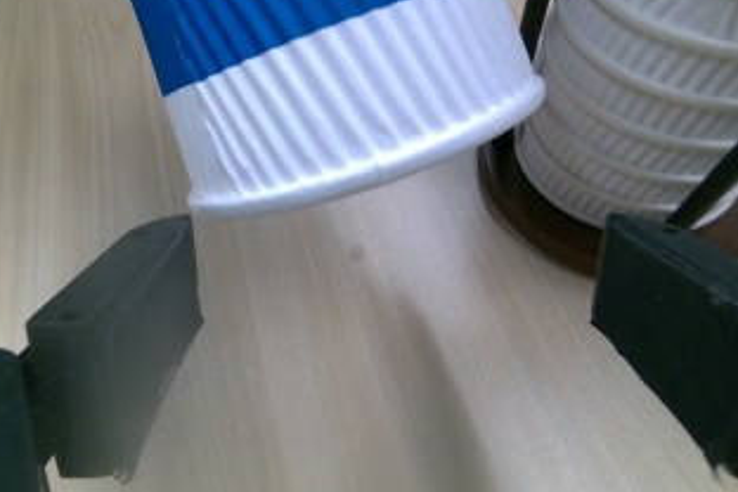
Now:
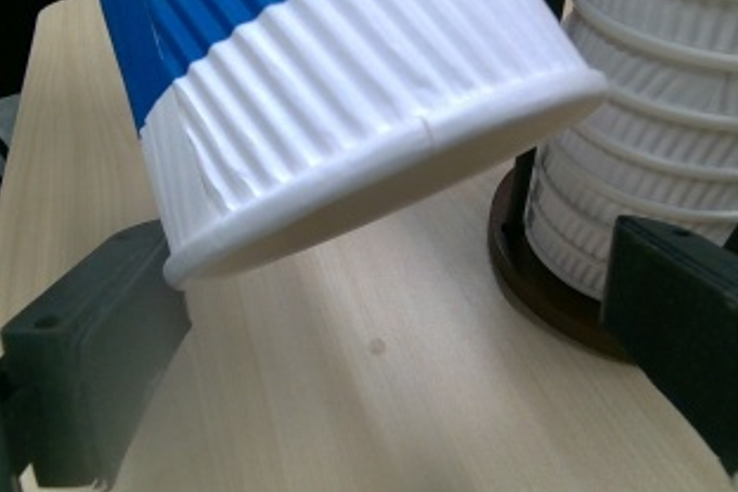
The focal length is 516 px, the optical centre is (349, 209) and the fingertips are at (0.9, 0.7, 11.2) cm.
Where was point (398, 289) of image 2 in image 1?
[382, 198]
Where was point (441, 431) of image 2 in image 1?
[411, 334]
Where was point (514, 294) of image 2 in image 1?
[496, 207]
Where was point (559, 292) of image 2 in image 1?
[540, 208]
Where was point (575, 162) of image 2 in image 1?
[569, 78]
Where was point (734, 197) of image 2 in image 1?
[727, 127]
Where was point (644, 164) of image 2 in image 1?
[639, 88]
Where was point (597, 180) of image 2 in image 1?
[589, 101]
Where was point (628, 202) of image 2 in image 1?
[618, 126]
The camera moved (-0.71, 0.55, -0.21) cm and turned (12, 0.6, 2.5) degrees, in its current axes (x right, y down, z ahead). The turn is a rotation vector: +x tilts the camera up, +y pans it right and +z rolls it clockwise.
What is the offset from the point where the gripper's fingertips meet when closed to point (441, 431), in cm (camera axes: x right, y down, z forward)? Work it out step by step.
Match in image 1: (411, 334)
Lens distortion: small
Corrected for the turn = (411, 334) rotated by (-12, -0.6, -2.5) degrees = (418, 453)
Shift in x = 418 - 441 = -23 px
Pixels from centre = 418 - 349 = 69 px
Depth = (focal length · move right - pixels from centre · move ahead) / shift = (516 · (-0.71) - 69 · (-0.21)) / (-23) = (-366.36 - (-14.49)) / (-23) = -351.87 / (-23) = 15.3 cm
Right of the camera = (x - centre x) · depth / focal length = (441 - 349) · 15.3 / 516 = 2.7 cm
Down from the camera = (y - centre y) · depth / focal length = (431 - 209) · 15.3 / 516 = 6.6 cm
Offset = (right, down, depth) - fingertips = (2.7, 6.6, 15.3) - (0.9, 0.7, 11.2) = (1.8, 5.9, 4.1) cm
Would closing now pinch that exact spot? no
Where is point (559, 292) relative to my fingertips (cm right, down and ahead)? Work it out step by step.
Match in image 1: (540, 208)
Lens distortion: small
Corrected for the turn = (540, 208) rotated by (-12, -0.6, -2.5) degrees = (540, 309)
Shift in x = 540 - 559 = -19 px
Pixels from centre = 540 - 349 = 191 px
Depth = (focal length · move right - pixels from centre · move ahead) / shift = (516 · (-0.71) - 191 · (-0.21)) / (-19) = (-366.36 - (-40.11)) / (-19) = -326.25 / (-19) = 17.2 cm
Right of the camera = (x - centre x) · depth / focal length = (559 - 349) · 17.2 / 516 = 7.0 cm
Down from the camera = (y - centre y) · depth / focal length = (292 - 209) · 17.2 / 516 = 2.8 cm
Offset = (right, down, depth) - fingertips = (7.0, 2.8, 17.2) - (0.9, 0.7, 11.2) = (6.1, 2.1, 6.0) cm
Would closing now pinch that exact spot? no
